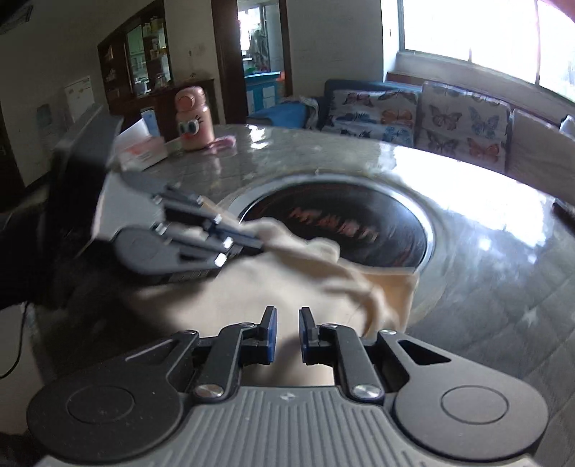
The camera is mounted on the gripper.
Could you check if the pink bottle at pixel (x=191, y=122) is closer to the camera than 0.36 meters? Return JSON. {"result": false}
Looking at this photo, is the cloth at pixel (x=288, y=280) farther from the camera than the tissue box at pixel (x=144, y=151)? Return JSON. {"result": false}
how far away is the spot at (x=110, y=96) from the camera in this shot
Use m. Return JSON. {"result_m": 3.432}
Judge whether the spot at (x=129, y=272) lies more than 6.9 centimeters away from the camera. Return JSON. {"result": true}
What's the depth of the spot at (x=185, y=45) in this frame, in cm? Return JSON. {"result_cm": 222.4}
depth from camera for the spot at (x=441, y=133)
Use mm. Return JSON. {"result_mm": 1365}
